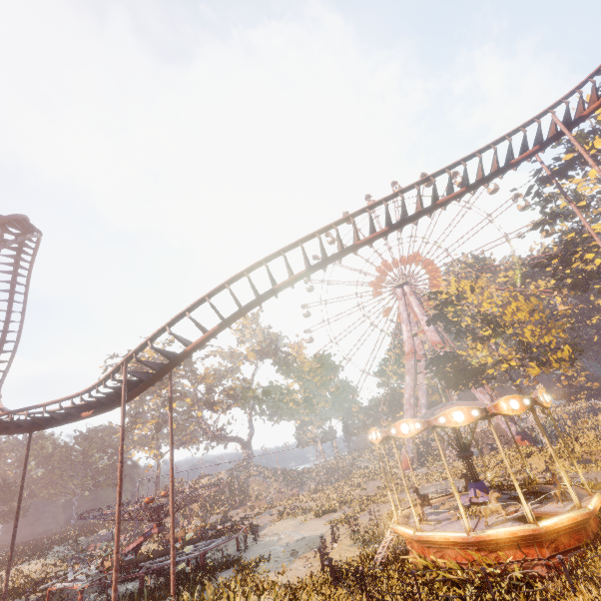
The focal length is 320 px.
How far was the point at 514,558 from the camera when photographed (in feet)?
32.7

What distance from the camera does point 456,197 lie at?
15615 millimetres

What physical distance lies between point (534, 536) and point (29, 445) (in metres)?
23.6

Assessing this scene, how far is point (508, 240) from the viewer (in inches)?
1924

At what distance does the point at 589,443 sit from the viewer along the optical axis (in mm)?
26681

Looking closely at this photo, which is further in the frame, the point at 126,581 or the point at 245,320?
the point at 245,320

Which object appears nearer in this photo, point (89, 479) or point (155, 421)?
point (155, 421)

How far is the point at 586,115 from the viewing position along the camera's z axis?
1597 cm

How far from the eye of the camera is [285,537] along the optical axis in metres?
21.8

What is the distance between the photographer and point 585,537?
33.4ft

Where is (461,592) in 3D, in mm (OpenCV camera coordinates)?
(5033, 9110, 9893)

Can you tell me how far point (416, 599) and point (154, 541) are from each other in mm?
27918

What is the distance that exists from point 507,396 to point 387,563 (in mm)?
8651

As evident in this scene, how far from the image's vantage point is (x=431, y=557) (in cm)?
1070

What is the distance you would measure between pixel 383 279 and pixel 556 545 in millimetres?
51290

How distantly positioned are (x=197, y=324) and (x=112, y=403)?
6927 mm

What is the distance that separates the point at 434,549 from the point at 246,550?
1457cm

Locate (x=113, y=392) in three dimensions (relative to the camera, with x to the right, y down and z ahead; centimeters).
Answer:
(-890, 440, 1525)

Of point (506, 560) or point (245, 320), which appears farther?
point (245, 320)

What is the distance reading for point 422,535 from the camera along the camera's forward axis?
11307 millimetres

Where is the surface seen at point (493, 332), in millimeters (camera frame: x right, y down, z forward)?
(18205, 3071, 29943)

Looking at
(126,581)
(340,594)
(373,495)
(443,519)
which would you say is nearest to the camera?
(340,594)

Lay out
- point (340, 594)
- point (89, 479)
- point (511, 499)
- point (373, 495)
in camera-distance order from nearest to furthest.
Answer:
point (340, 594)
point (511, 499)
point (373, 495)
point (89, 479)
